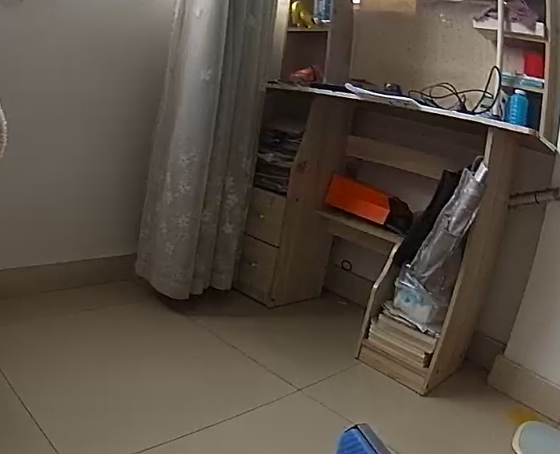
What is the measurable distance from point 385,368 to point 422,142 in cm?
71.0

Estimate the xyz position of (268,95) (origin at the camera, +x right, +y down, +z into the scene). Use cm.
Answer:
(-2.3, -44.2, 162.5)

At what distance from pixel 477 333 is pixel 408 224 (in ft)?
1.33

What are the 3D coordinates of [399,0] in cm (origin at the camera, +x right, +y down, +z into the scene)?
(48.1, -82.2, 164.0)

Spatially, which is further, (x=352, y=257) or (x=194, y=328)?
(x=352, y=257)

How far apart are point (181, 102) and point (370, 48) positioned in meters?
0.82

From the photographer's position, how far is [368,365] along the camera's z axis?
1340mm

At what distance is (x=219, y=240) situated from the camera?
149.2 cm

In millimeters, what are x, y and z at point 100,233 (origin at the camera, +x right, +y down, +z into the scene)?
(-563, 16, 1487)

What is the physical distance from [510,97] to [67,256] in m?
1.42

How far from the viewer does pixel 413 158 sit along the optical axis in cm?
154.0

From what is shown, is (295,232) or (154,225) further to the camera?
(295,232)

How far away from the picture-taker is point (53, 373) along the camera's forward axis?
961 mm

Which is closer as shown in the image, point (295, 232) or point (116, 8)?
point (116, 8)

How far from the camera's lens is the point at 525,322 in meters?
1.30

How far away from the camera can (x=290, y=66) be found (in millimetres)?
1851

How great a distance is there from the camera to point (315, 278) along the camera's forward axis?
69.18 inches

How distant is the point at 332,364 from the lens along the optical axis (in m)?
1.31

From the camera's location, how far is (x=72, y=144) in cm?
134.4

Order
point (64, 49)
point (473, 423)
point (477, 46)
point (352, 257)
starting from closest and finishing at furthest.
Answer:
1. point (473, 423)
2. point (64, 49)
3. point (477, 46)
4. point (352, 257)

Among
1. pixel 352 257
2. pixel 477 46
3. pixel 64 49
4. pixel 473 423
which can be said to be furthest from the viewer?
pixel 352 257

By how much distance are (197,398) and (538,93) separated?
4.066 feet

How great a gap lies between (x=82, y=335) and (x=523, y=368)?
125.4cm
